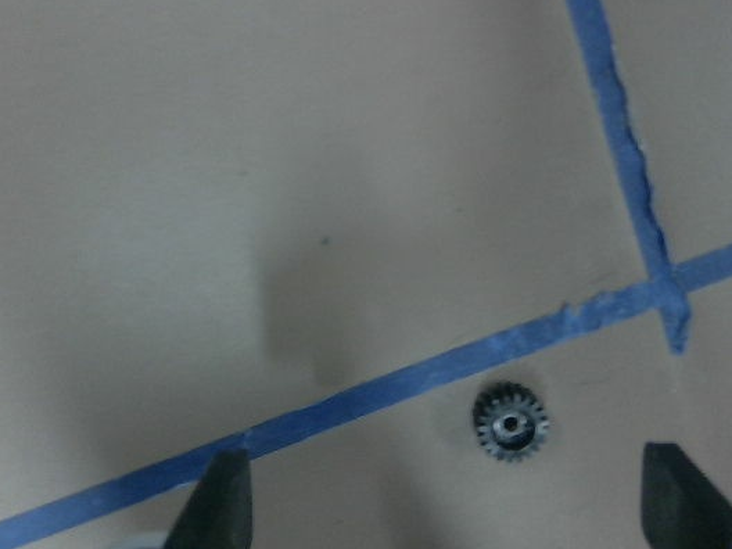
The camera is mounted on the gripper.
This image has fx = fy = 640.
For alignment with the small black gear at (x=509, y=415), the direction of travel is right.
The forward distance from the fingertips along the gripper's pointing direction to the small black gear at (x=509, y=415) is 39mm.
